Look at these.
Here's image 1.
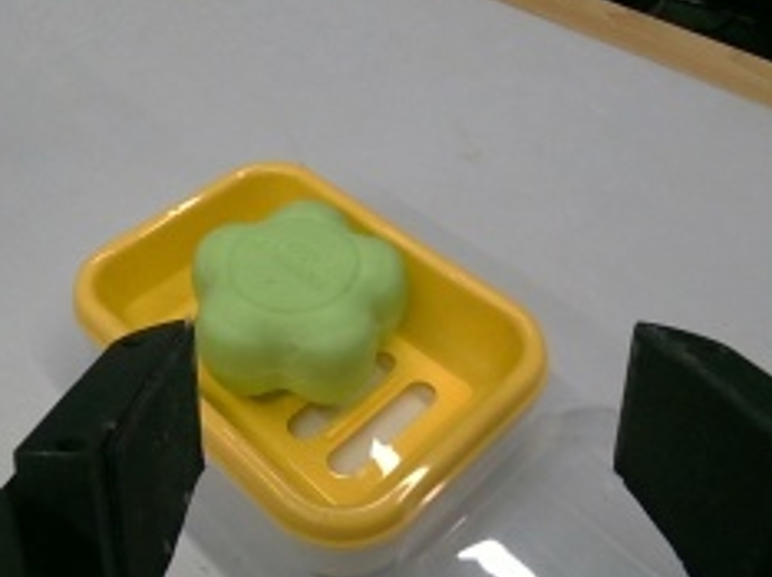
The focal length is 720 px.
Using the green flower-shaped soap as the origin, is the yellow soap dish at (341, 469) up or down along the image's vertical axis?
Down.
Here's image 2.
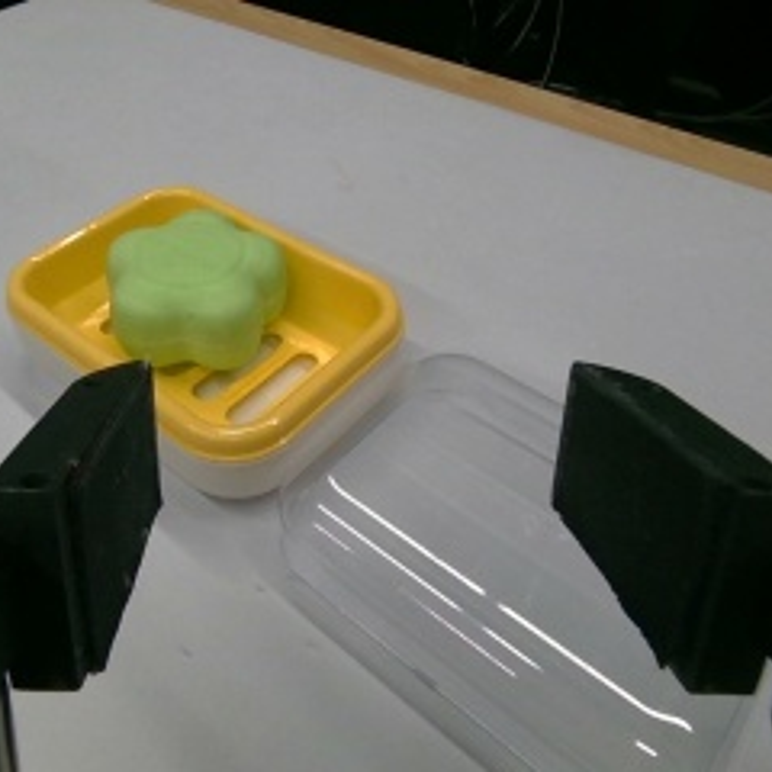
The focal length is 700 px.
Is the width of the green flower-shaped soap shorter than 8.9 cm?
Yes.
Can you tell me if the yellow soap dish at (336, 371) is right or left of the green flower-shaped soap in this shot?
Right.
